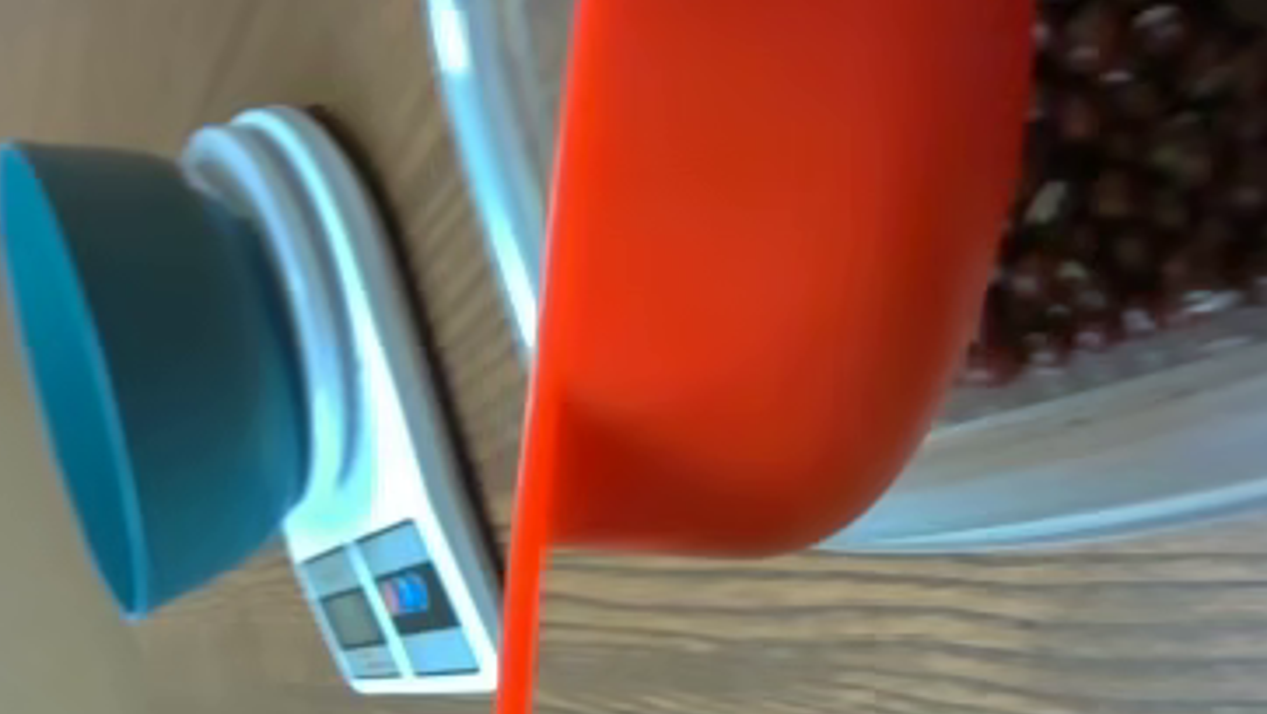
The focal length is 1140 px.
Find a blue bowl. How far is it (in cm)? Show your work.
Pixel: (145, 299)
Endpoints: (103, 150), (223, 570)
Span in the image = sqrt((223 - 103)^2 + (570 - 150)^2) = 437 px
Actual span ≈ 13.8 cm
Depth = focal length * actual span / span in the image = 1140 * 13.8 / 437 = 36.0 cm
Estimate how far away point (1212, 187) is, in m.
0.12
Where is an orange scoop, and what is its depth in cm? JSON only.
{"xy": [698, 232], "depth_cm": 8.5}
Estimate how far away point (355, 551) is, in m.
0.43
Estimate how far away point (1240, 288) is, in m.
0.12
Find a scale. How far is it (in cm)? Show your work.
Pixel: (386, 540)
Endpoints: (246, 112), (436, 691)
Span in the image = sqrt((436 - 246)^2 + (691 - 112)^2) = 609 px
Actual span ≈ 21.3 cm
Depth = focal length * actual span / span in the image = 1140 * 21.3 / 609 = 39.9 cm
